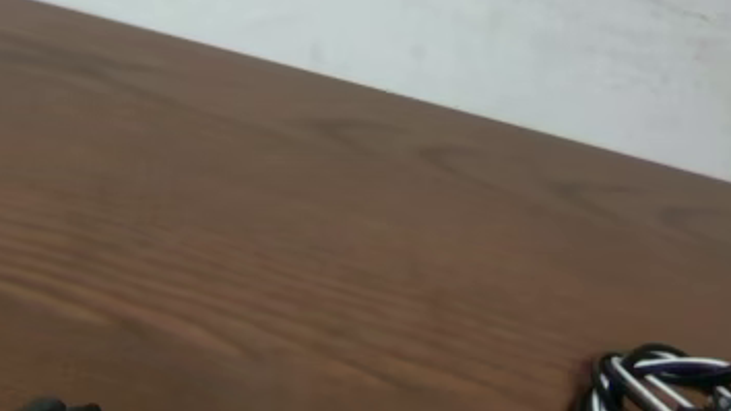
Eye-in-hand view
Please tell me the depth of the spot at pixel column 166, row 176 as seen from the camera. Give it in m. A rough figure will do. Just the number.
0.42
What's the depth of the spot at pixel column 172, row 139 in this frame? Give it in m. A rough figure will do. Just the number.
0.46
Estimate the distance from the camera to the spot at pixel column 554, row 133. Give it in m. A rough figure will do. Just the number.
0.62
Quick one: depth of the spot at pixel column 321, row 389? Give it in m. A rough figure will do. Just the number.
0.31
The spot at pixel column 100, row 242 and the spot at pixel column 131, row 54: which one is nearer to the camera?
spot at pixel column 100, row 242
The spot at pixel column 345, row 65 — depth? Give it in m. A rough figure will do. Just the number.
0.61
